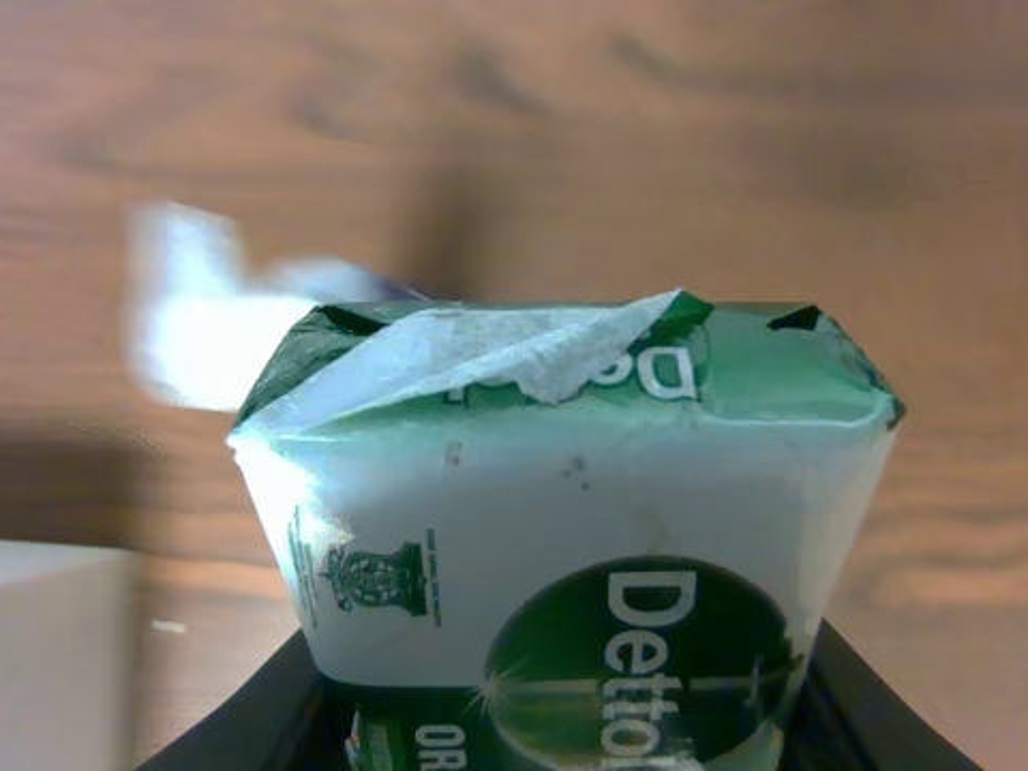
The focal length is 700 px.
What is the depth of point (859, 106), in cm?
33.4
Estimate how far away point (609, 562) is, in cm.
6.1
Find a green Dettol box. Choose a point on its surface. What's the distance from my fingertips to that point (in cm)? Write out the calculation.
Where the fingertips would meet: pixel (570, 637), depth ≈ 9.5 cm
Green Dettol box: pixel (562, 480), depth ≈ 5.8 cm
Forward = object depth - fingertip depth = 5.8 - 9.5 = -3.7 cm
Right of the fingertips ≈ -0.1 cm
Down from the fingertips ≈ -2.7 cm
Distance = sqrt(forward^2 + right^2 + down^2) = sqrt((-3.7)^2 + (-0.1)^2 + (-2.7)^2) = 4.6 cm
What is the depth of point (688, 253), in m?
0.341
